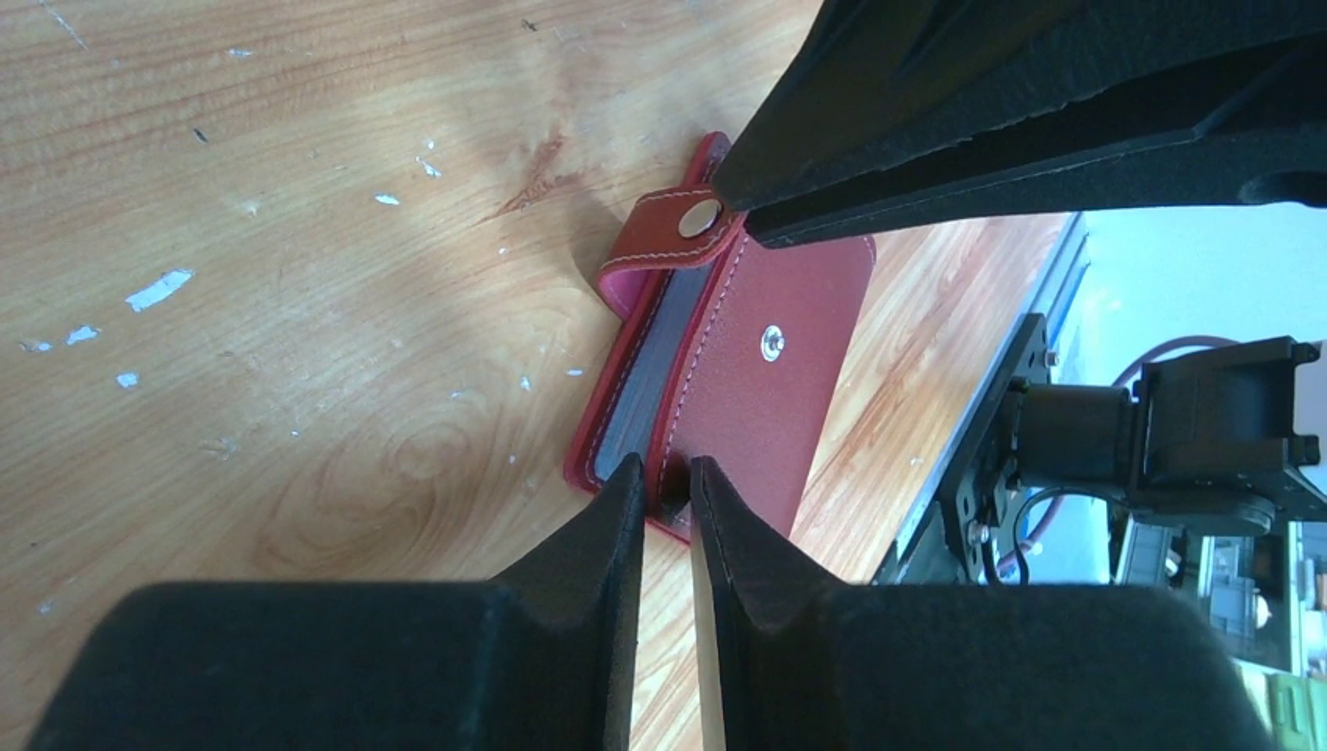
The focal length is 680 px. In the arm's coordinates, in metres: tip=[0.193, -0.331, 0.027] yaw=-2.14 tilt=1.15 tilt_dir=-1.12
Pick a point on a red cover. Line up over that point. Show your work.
Red cover: at (744, 406)
Where the gripper would land: (605, 458)
Offset right in the picture ~ 0.021 m
Offset up in the picture ~ 0.013 m
Picture right, in the arm's axes = (cos(yaw), sin(yaw)) = (cos(-2.14), sin(-2.14)) = (-0.539, -0.842)
Picture up, in the arm's axes = (-sin(yaw), cos(yaw)) = (0.842, -0.539)
Move = offset right * picture right + offset up * picture up = 0.021 * (-0.539, -0.842) + 0.013 * (0.842, -0.539) = (0.000, -0.025) m
Target = tip + move = (0.193, -0.331) + (0.000, -0.025) = (0.193, -0.356) m
Length of the move = sqrt(0.000**2 + (-0.025)**2) = 0.025 m
Already lined up (within 0.02 m)? 0.025 >= 0.02, so no
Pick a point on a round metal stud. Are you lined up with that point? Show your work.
Round metal stud: at (703, 215)
Where the gripper would land: (605, 458)
Offset right in the picture ~ -0.009 m (as if seen from straight overhead; perspective puts the point's pixel right of the landing spot)
Offset up in the picture ~ 0.051 m
Picture right, in the arm's axes = (cos(yaw), sin(yaw)) = (cos(-2.14), sin(-2.14)) = (-0.539, -0.842)
Picture up, in the arm's axes = (-sin(yaw), cos(yaw)) = (0.842, -0.539)
Move = offset right * picture right + offset up * picture up = -0.009 * (-0.539, -0.842) + 0.051 * (0.842, -0.539) = (0.048, -0.020) m
Target = tip + move = (0.193, -0.331) + (0.048, -0.020) = (0.241, -0.351) m
Length of the move = sqrt(0.048**2 + (-0.020)**2) = 0.052 m
Lined up (within 0.02 m)? 0.052 >= 0.02, so no
